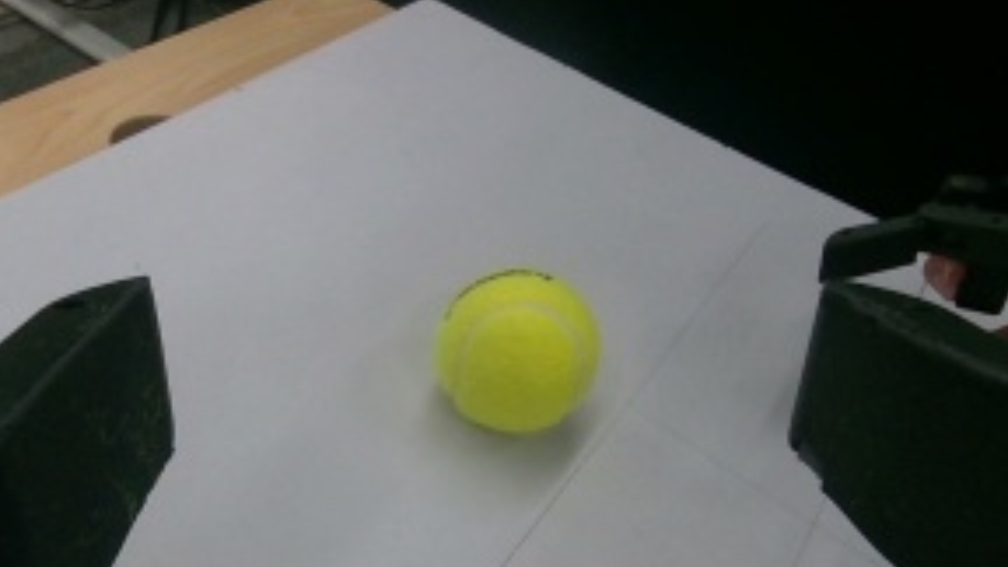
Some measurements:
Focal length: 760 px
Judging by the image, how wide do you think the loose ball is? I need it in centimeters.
About 6.5 centimetres.
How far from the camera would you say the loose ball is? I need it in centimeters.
About 28.3 centimetres.
